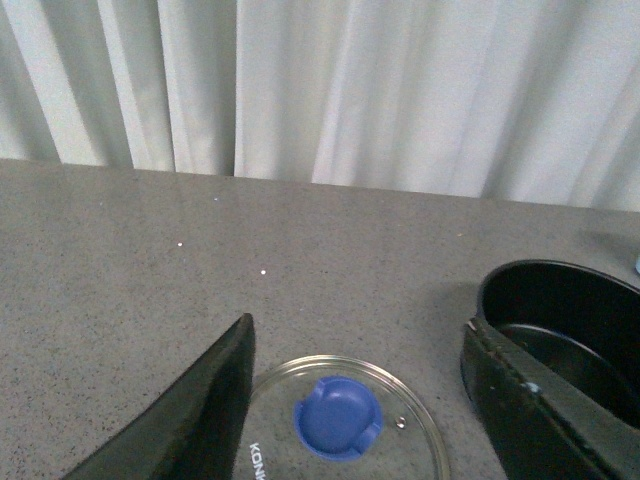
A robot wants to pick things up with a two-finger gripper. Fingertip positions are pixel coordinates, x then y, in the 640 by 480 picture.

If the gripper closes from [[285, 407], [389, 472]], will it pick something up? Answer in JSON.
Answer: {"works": true}

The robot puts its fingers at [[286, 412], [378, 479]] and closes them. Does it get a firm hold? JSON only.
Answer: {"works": true}

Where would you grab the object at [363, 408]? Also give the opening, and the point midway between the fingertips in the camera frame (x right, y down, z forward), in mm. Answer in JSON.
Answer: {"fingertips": [[277, 429], [391, 449]], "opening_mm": 81, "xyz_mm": [10, 135, 277]}

